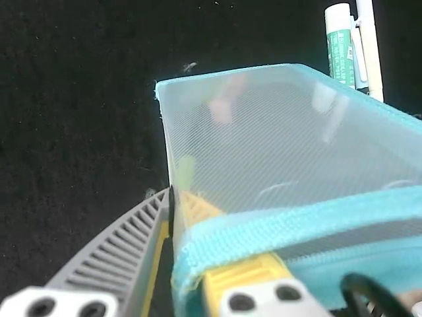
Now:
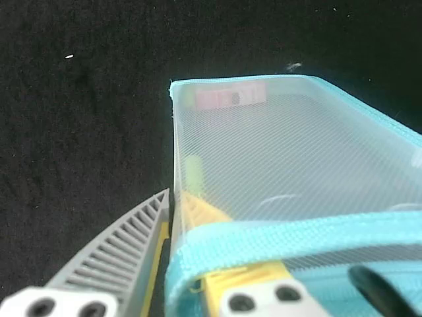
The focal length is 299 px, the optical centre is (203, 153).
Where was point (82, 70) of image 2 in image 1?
out of view
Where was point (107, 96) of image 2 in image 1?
[9, 135]
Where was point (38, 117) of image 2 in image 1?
out of view
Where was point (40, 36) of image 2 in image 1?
out of view
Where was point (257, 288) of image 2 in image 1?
on the gripper
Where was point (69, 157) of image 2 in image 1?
out of view
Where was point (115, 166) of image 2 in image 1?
[35, 203]
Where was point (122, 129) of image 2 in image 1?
[33, 164]
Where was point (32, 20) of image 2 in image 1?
out of view
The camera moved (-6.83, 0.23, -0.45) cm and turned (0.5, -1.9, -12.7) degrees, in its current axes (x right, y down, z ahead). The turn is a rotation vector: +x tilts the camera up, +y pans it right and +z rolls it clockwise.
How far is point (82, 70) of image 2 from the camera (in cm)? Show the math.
Same point in image 1: out of view, so can't triangulate
Depth by eye ≈ 27.9 cm
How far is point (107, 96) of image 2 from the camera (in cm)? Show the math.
Same point in image 1: (9, 135)
Lens distortion: small
Corrected for the turn = (9, 135) rotated by (-0.5, 1.9, 12.7) degrees = (31, 98)
Parallax in x = 31 - 107 = -76 px
Pixels from centre = 31 - 203 = -172 px
Depth = (focal length · move right - pixels from centre · move ahead) / parallax = (299 · (-6.83) - (-172) · (-0.45)) / (-76) = (-2042.17 - 77.4) / (-76) = -2119.57 / (-76) = 27.9 cm
